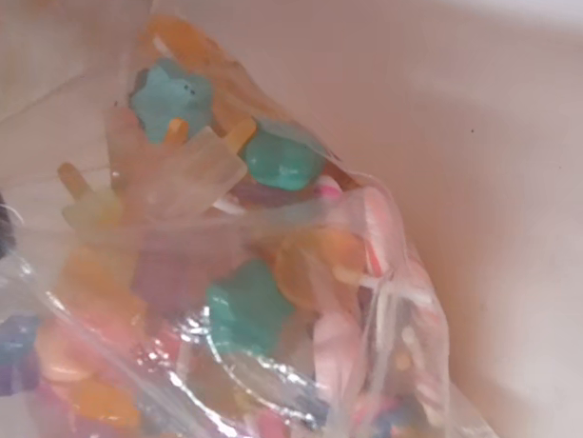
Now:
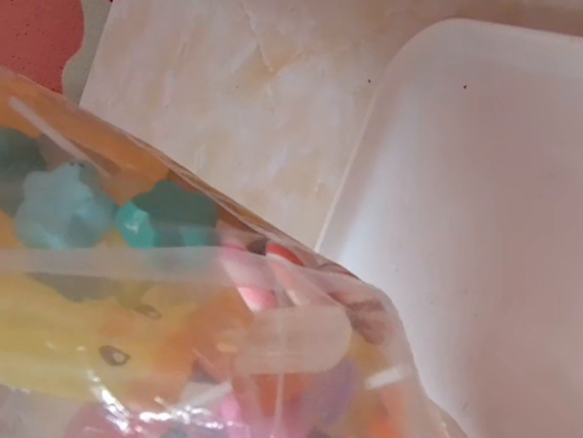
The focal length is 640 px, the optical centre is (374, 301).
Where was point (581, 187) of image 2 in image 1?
[349, 49]
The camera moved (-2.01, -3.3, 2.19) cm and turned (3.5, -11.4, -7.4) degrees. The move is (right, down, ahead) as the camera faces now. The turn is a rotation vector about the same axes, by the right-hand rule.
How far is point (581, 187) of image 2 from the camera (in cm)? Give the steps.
In image 1: (349, 49)
Lens distortion: small, but non-square pixels can throw off triangulation
Depth ≈ 20.8 cm
